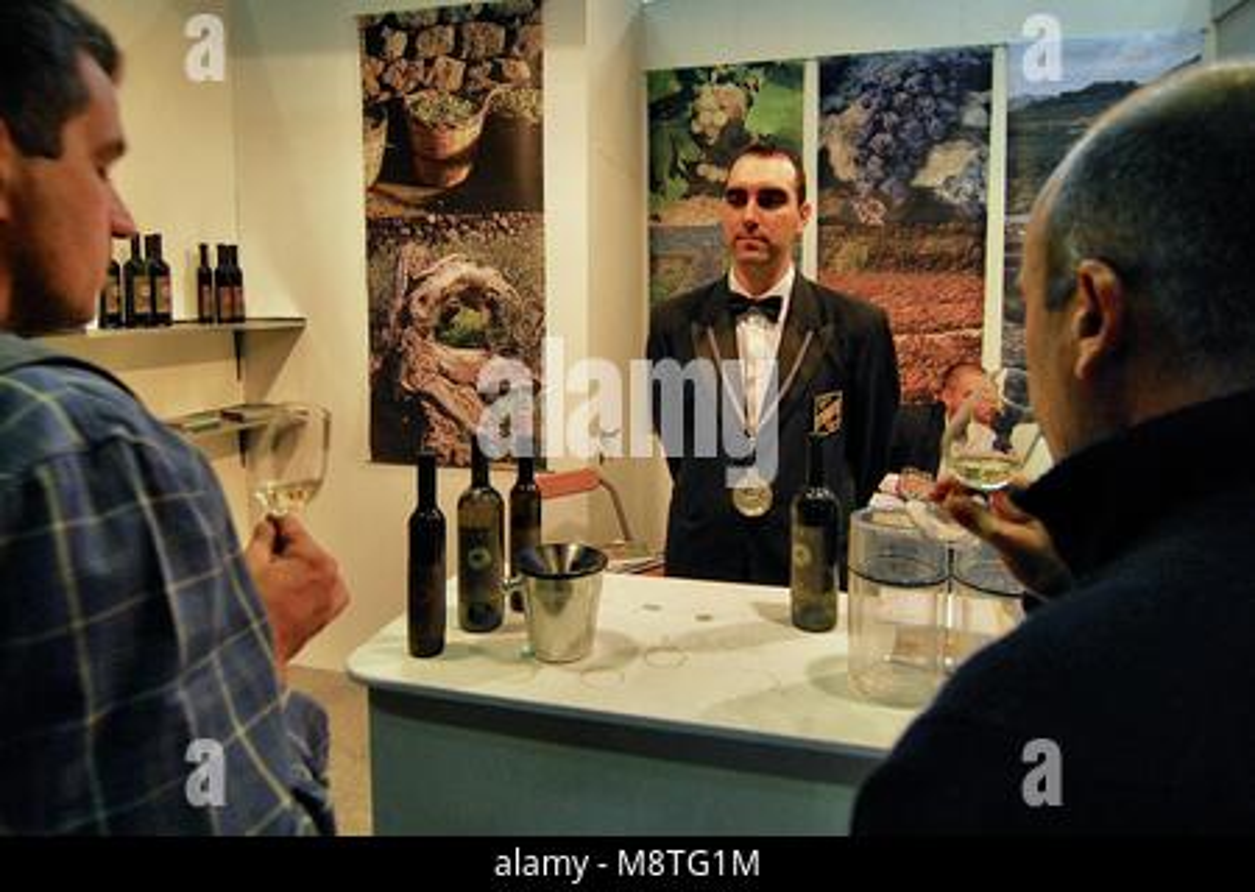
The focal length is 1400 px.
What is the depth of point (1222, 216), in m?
1.24
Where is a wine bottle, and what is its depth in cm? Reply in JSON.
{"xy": [425, 567], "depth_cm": 209.7}
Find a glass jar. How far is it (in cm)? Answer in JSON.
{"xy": [896, 609], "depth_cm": 206.2}
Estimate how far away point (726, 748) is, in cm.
192.2
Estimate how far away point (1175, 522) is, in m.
1.22
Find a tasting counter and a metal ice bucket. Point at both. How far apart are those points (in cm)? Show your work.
Tasting counter: at (623, 720), depth ~ 192.8 cm
Metal ice bucket: at (561, 600), depth ~ 205.2 cm
Gap in the image plane ~ 17.6 cm
Depth gap = 205.2 - 192.8 = 12.4 cm
Straight-line distance = sqrt(gap in the image plane**2 + depth gap**2) = sqrt(17.6**2 + 12.4**2) = 21.5 cm
